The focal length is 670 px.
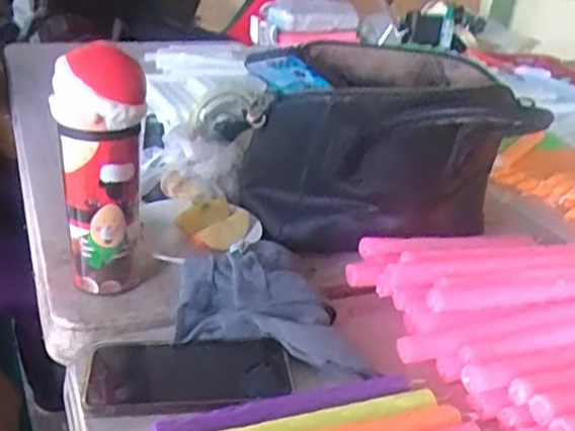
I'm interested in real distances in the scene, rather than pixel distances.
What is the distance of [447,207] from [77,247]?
15.65 inches

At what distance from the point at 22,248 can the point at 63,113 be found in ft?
1.738

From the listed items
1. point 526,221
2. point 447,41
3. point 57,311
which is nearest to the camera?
point 57,311

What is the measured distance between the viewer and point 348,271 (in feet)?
2.131

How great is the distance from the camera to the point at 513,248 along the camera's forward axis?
0.664 meters

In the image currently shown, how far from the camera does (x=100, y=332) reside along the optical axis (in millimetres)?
577

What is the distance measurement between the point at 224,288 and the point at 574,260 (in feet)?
1.091

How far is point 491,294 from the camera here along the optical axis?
1.929 ft

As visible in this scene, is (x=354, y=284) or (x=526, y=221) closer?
(x=354, y=284)

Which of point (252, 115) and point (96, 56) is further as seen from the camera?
point (252, 115)

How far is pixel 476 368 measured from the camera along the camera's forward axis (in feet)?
1.706

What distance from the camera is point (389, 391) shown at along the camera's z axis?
515 millimetres

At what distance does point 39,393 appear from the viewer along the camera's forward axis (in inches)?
50.39

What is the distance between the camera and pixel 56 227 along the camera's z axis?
71.9 cm

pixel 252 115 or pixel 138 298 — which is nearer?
pixel 138 298

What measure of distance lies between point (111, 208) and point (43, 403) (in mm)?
882

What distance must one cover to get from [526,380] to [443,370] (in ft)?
0.220

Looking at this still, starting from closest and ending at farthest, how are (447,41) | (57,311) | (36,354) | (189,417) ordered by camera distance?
1. (189,417)
2. (57,311)
3. (36,354)
4. (447,41)

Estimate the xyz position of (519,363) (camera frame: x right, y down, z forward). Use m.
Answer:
(0.177, 0.113, 0.519)

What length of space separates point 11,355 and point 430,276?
82.3cm

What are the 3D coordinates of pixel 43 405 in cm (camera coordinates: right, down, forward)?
(-49.0, 38.0, 131.3)

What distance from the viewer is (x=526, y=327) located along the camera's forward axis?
563 mm

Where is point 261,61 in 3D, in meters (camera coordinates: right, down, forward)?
(-0.025, -0.149, 0.643)
